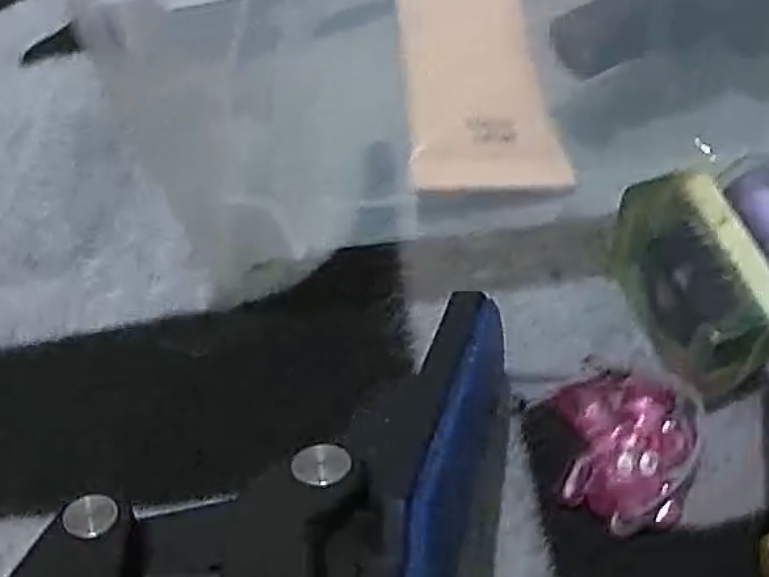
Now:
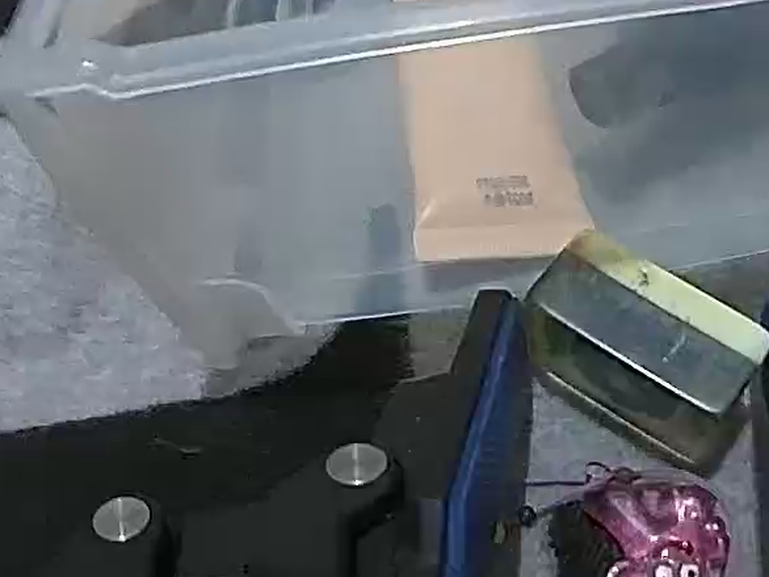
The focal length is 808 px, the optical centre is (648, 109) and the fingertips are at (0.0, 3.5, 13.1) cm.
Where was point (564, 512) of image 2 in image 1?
[536, 412]
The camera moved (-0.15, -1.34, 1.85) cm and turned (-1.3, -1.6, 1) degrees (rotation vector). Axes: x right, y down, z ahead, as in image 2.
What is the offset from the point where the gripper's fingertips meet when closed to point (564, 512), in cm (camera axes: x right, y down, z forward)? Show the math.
In image 1: (536, 412)
Lens distortion: too large to triangulate
Estimated depth ≈ 11.5 cm
Right of the camera ≈ -1.3 cm
Down from the camera ≈ 6.3 cm
From the fingertips = (right, down, depth) - fingertips = (-1.3, 6.3, 11.5) - (0.0, 3.5, 13.1) = (-1.3, 2.8, -1.6) cm
Between the fingers? no
